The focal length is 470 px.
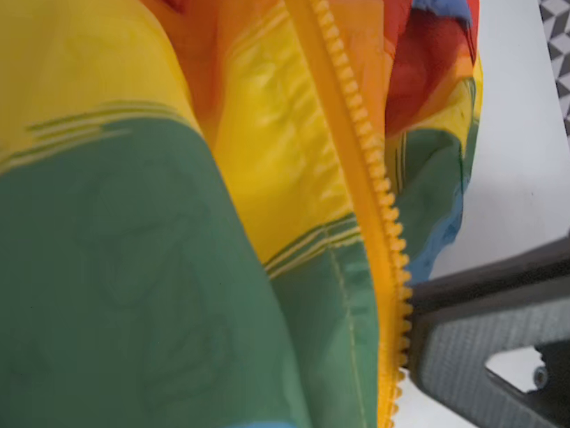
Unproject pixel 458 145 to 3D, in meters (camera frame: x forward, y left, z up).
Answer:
(0.225, -0.085, 0.029)

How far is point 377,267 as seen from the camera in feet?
0.325

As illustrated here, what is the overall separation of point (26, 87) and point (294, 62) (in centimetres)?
5.2

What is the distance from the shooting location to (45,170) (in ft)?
0.270

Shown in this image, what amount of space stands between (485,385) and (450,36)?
226 millimetres

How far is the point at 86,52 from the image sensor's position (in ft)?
0.306

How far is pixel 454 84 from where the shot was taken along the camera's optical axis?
0.844 feet

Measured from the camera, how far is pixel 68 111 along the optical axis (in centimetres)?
8.7

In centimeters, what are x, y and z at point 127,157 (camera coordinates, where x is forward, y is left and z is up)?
(8.4, 2.6, 0.8)

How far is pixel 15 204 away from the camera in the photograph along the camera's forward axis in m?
0.080

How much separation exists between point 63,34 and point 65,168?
26mm

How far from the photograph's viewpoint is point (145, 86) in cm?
9.5

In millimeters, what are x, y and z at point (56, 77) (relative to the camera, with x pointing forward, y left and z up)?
(90, 39, 21)

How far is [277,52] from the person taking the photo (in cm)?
11.0

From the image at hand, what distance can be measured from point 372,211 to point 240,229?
0.030 metres

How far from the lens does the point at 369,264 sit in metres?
0.098
